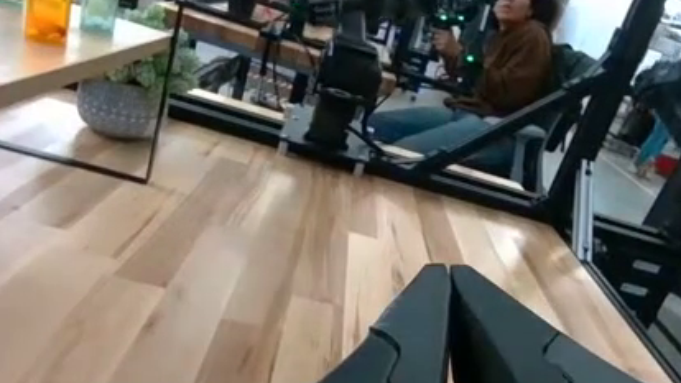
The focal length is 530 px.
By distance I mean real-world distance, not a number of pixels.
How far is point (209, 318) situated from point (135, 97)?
1.019 feet

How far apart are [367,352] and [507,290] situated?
50.9 cm

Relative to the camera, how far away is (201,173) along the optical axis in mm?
603

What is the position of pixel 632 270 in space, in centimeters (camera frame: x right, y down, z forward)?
(45.7, 12.4, 78.2)

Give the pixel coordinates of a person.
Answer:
(512, 55)

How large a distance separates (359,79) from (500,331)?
0.659 meters

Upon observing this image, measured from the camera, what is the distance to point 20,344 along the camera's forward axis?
321 millimetres

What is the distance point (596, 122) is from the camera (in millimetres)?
713

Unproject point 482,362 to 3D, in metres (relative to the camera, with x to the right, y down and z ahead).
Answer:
(0.020, 0.024, 0.073)

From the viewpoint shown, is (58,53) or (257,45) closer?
(58,53)

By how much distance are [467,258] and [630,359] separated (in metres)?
0.193

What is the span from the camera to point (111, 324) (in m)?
0.353

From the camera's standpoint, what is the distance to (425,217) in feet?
2.167

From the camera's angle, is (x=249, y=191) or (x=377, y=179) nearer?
(x=249, y=191)

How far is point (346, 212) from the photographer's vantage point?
2.002ft

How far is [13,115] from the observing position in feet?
1.981

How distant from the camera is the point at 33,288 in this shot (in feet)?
1.202

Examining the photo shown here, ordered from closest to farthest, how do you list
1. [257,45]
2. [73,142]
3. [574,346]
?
[574,346] → [73,142] → [257,45]
